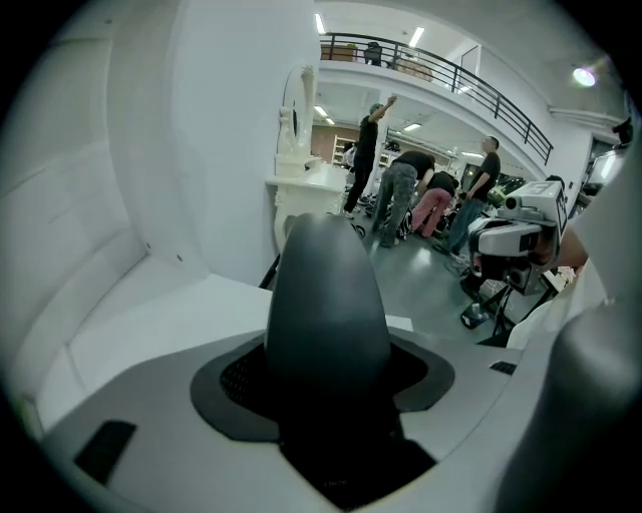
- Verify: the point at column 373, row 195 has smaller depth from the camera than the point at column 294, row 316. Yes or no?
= No.
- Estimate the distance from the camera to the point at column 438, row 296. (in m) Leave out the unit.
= 1.21
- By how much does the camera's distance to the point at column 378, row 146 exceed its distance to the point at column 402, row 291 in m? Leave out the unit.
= 1.05
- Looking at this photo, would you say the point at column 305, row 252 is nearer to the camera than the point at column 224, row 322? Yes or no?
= Yes.
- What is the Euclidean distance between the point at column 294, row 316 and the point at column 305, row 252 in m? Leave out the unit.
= 0.04
